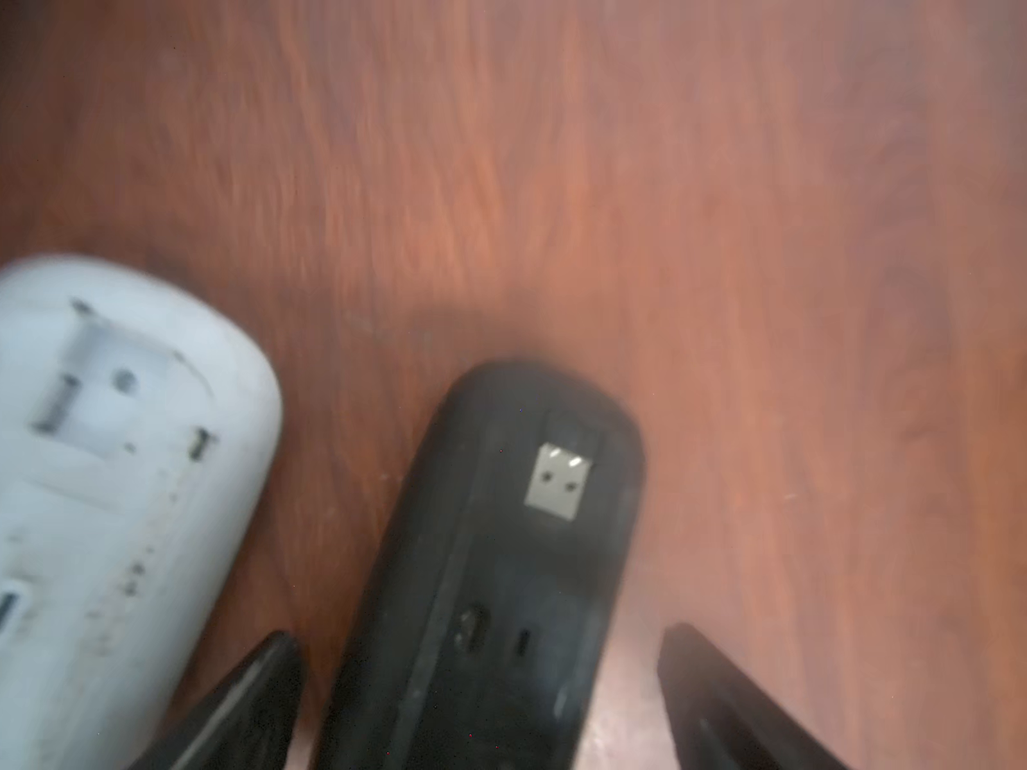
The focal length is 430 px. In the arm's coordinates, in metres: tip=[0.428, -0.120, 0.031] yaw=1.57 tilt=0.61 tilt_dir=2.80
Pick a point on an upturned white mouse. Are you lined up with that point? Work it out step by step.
Upturned white mouse: pixel (59, 499)
Spot straight below the gripper: (487, 637)
Gap right in the picture ≈ -0.076 m
Gap up in the picture ≈ 0.031 m
Picture right, in the arm's axes = (cos(yaw), sin(yaw)) = (cos(1.57), sin(1.57)) = (0.001, 1.000)
Picture up, in the arm's axes = (-sin(yaw), cos(yaw)) = (-1.000, 0.001)
Move = gap right · picture right + gap up · picture up = -0.076 · (0.001, 1.000) + 0.031 · (-1.000, 0.001) = (-0.031, -0.076) m
Target = tip + move = (0.428, -0.120) + (-0.031, -0.076) = (0.397, -0.196) m
Length of the move = √((-0.031)² + (-0.076)²) = 0.082 m
Lined up (within 0.02 m)? 0.082 ≥ 0.02, so no
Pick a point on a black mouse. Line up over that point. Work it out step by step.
Black mouse: pixel (513, 546)
Spot straight below the gripper: (487, 637)
Gap right in the picture ≈ 0.003 m
Gap up in the picture ≈ 0.020 m
Picture right, in the arm's axes = (cos(yaw), sin(yaw)) = (cos(1.57), sin(1.57)) = (0.001, 1.000)
Picture up, in the arm's axes = (-sin(yaw), cos(yaw)) = (-1.000, 0.001)
Move = gap right · picture right + gap up · picture up = 0.003 · (0.001, 1.000) + 0.020 · (-1.000, 0.001) = (-0.020, 0.003) m
Target = tip + move = (0.428, -0.120) + (-0.020, 0.003) = (0.408, -0.117) m
Length of the move = √((-0.020)² + 0.003²) = 0.02022 m
Lined up before the move (within 0.02 m)? 0.02022 ≥ 0.02, so no
